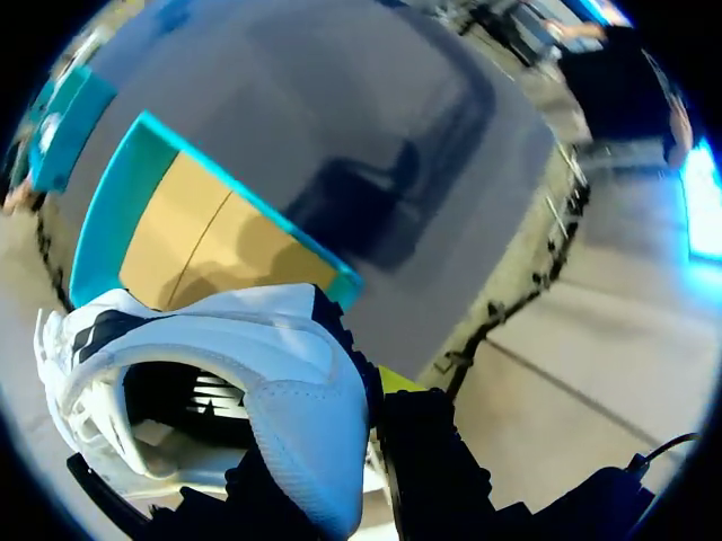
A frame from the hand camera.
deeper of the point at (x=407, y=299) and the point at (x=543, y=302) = The point at (x=543, y=302).
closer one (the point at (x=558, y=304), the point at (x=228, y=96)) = The point at (x=228, y=96).
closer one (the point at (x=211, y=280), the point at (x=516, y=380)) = The point at (x=211, y=280).
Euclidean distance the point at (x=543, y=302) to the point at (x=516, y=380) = 25.2 inches.
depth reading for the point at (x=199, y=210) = 12.1 inches.
